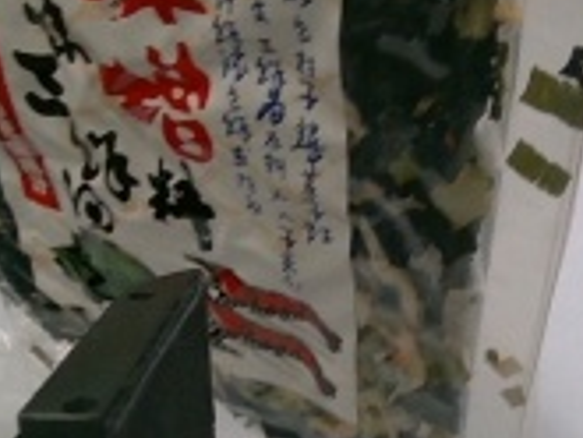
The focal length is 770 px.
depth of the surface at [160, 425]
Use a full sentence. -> The camera is separated from the surface at [160, 425] by 0.080m.
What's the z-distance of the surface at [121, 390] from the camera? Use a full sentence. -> The distance from the camera to the surface at [121, 390] is 0.072m.
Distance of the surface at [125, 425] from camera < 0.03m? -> nope
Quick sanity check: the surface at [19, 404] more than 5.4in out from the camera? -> yep
